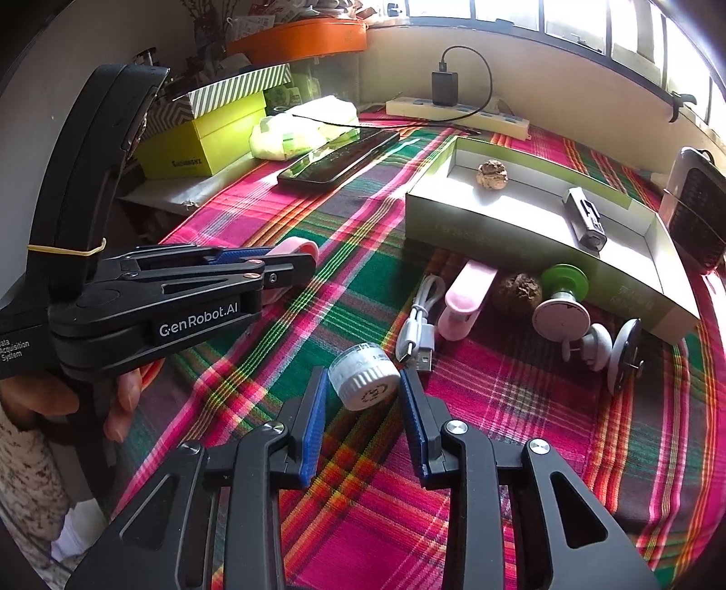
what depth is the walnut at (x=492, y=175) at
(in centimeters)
20.9 centimetres.
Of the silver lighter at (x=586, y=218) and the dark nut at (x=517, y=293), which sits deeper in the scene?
The silver lighter.
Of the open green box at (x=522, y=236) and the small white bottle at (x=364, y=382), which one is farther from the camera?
The open green box.
